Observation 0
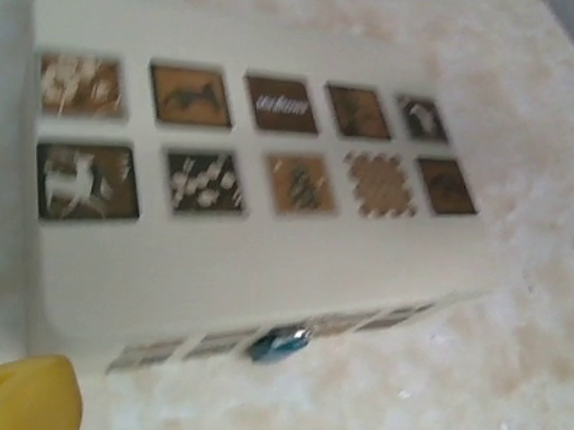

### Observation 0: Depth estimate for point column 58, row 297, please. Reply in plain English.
8.7 inches.

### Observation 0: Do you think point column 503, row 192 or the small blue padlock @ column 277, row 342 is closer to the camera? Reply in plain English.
Closer: the small blue padlock @ column 277, row 342

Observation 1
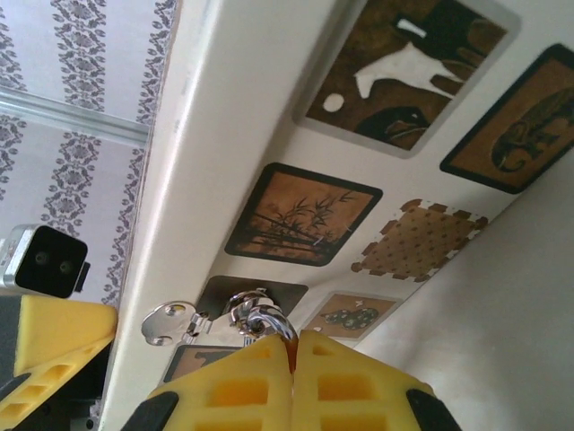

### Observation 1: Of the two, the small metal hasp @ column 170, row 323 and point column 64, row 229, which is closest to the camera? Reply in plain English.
That would be the small metal hasp @ column 170, row 323.

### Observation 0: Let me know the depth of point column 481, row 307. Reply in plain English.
Looks like 16.8 inches.

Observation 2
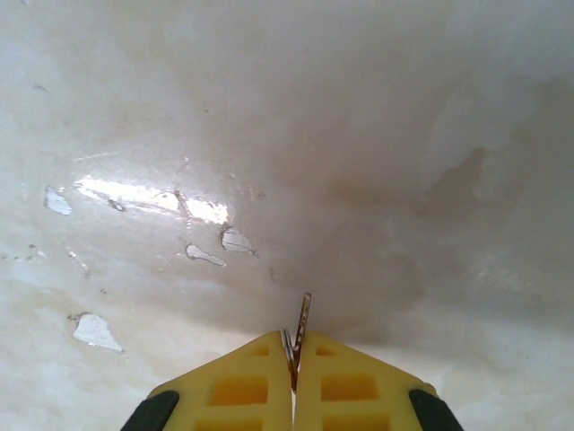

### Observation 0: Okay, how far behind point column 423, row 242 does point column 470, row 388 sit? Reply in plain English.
3.0 inches, approximately.

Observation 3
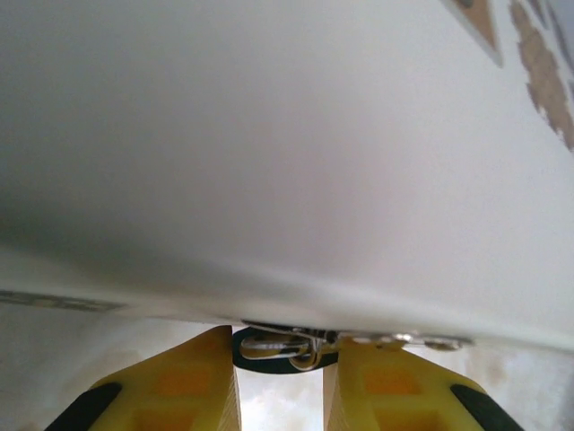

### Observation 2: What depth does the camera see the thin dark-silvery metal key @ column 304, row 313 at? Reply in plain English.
3.8 inches.

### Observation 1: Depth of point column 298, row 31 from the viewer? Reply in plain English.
Around 2.2 inches.

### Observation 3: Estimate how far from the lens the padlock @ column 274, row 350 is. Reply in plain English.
3.2 inches.

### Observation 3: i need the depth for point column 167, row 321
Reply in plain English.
Depth: 4.8 inches.

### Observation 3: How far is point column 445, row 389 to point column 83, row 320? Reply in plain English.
3.9 inches or so.

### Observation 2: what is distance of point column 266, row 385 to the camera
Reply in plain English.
It's about 2.7 inches away.

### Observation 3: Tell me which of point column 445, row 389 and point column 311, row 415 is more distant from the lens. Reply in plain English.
I'd go with point column 311, row 415.

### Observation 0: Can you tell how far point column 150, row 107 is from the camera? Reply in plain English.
The depth is 10.8 inches.

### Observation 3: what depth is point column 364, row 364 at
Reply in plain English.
Approximately 2.8 inches.

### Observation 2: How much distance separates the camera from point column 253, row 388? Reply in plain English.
Maybe 2.8 inches.

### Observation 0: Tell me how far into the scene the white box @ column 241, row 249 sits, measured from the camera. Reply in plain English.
10.3 inches or so.

